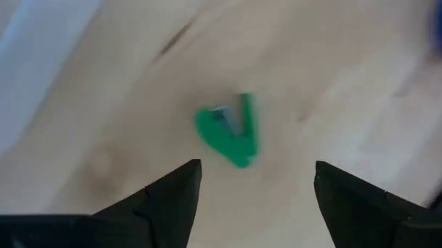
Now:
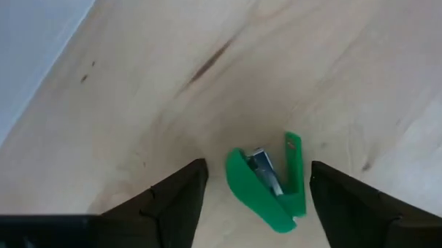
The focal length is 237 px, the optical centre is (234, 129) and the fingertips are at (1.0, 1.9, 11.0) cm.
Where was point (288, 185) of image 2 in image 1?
[243, 130]
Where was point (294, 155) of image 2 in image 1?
[247, 109]
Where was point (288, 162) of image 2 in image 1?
[241, 113]
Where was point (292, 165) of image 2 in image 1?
[247, 118]
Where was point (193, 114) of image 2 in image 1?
[164, 80]
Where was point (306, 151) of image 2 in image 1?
[254, 106]
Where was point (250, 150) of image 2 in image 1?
[213, 106]
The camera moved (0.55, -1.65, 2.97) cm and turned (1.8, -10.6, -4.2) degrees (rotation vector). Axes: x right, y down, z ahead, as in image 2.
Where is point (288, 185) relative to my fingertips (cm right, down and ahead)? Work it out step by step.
Match in image 1: (243, 130)
Lens distortion: small
Without the rotation = (243, 130) rotated by (-1.8, 10.6, 4.2) degrees = (287, 140)
Disparity in y = 140 - 185 = -45 px
Pixels from centre = 140 - 129 = 11 px
Depth = (focal length * move down - pixels from centre * move ahead) / disparity = (237 * (-1.65) - 11 * 2.97) / (-45) = (-391.05 - 32.67) / (-45) = -423.72 / (-45) = 9.4 cm
Right of the camera = (x - centre x) * depth / focal length = (288 - 234) * 9.4 / 237 = 2.1 cm
Down from the camera = (y - centre y) * depth / focal length = (185 - 129) * 9.4 / 237 = 2.2 cm
Offset = (right, down, depth) - fingertips = (2.1, 2.2, 9.4) - (1.0, 1.9, 11.0) = (1.1, 0.3, -1.6) cm
Would the fingertips close on that exact spot? yes
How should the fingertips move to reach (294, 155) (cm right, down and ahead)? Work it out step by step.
Match in image 1: (247, 109)
Lens distortion: small
Without the rotation = (247, 109) rotated by (-1.8, 10.6, 4.2) degrees = (293, 119)
Disparity in y = 119 - 155 = -36 px
Pixels from centre = 119 - 129 = -10 px
Depth = (focal length * move down - pixels from centre * move ahead) / disparity = (237 * (-1.65) - (-10) * 2.97) / (-36) = (-391.05 - (-29.7)) / (-36) = -361.35 / (-36) = 10.0 cm
Right of the camera = (x - centre x) * depth / focal length = (294 - 234) * 10.0 / 237 = 2.5 cm
Down from the camera = (y - centre y) * depth / focal length = (155 - 129) * 10.0 / 237 = 1.1 cm
Offset = (right, down, depth) - fingertips = (2.5, 1.1, 10.0) - (1.0, 1.9, 11.0) = (1.5, -0.8, -1.0) cm
Would the fingertips close on that exact spot? maybe
